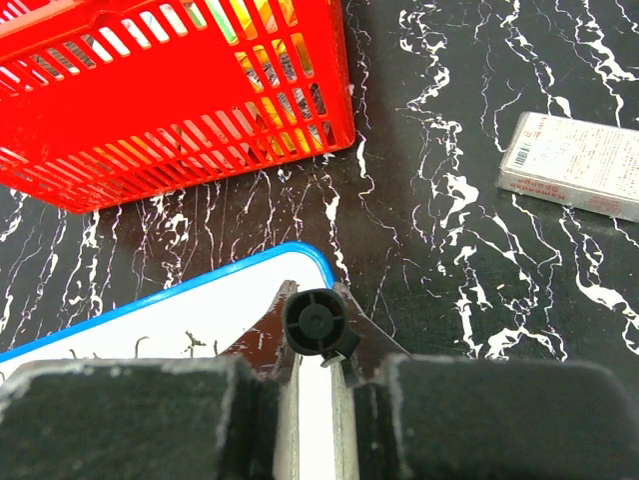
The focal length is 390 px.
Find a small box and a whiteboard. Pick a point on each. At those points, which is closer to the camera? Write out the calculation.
Small box: pixel (577, 164), depth ≈ 31.1 cm
Whiteboard: pixel (214, 307), depth ≈ 23.2 cm
Compare the depths: 23.2 < 31.1
Closer to the camera: whiteboard
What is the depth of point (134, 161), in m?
0.413
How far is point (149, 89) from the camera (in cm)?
31.7
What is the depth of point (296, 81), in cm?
32.0
